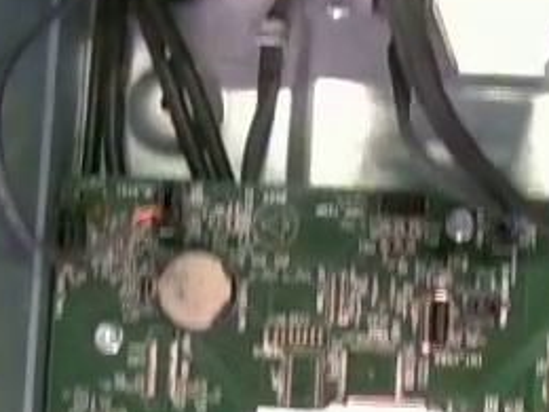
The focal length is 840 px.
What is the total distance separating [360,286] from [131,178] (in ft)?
0.229

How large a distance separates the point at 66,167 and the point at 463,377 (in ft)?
0.413

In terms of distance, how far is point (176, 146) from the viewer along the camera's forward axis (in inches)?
9.96

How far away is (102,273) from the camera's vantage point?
0.235 metres

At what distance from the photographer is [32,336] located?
22.6 centimetres

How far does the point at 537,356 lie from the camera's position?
22.0 cm

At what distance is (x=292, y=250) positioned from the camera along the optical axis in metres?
0.231

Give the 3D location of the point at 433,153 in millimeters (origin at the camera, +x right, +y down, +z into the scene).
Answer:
(46, -15, 242)

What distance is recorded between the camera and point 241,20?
25.8cm

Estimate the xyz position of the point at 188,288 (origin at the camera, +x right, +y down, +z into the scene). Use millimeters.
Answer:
(-23, 22, 226)

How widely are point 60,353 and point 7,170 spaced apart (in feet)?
0.177

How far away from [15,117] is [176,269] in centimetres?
5.5

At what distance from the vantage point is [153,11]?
248mm

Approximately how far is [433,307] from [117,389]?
0.292ft

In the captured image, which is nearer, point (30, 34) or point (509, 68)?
point (509, 68)

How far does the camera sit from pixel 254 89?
0.835 ft

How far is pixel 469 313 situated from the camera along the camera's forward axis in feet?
0.732

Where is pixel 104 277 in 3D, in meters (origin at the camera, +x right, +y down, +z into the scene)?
(-0.046, 0.020, 0.234)

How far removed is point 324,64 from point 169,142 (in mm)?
51
